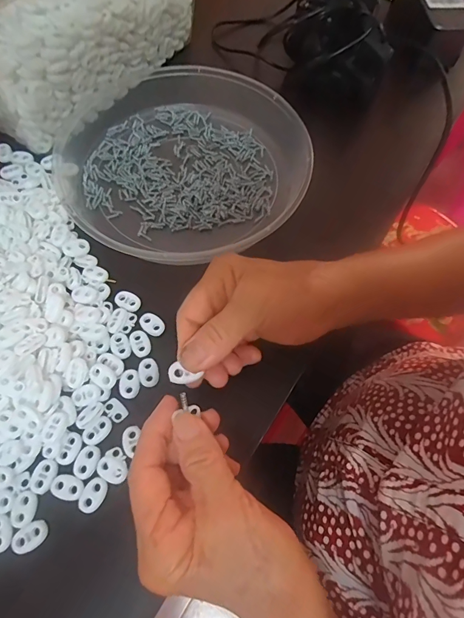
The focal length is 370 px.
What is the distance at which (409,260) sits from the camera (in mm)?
281

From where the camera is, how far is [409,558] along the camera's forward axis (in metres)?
0.232

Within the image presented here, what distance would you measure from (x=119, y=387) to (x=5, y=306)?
0.345 feet

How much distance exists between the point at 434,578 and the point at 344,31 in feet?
1.611

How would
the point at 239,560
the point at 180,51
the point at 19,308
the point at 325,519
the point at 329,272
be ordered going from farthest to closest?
the point at 180,51
the point at 325,519
the point at 19,308
the point at 329,272
the point at 239,560

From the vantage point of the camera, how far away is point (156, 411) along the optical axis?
220 millimetres

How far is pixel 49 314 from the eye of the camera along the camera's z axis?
293 mm

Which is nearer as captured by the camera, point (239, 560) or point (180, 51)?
point (239, 560)

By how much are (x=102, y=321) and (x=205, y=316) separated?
0.350 ft

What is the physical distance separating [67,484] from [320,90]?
45.1 cm

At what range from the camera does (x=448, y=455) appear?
0.232 m

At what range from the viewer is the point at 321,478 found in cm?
34.0

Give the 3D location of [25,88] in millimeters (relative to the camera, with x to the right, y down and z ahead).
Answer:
(-180, -192, 324)

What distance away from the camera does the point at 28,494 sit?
0.255m

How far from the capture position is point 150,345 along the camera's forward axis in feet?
0.999

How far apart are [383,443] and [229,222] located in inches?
9.37

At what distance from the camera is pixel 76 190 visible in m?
0.366

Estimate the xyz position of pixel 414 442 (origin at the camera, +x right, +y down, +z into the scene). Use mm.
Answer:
(132, 97, 269)

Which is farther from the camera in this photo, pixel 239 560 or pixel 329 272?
pixel 329 272

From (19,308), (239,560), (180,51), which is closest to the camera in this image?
(239,560)

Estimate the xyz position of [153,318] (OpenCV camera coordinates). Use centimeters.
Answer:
(-6.6, 0.8, 31.3)

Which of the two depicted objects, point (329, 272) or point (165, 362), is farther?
point (165, 362)

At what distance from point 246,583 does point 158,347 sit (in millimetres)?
177
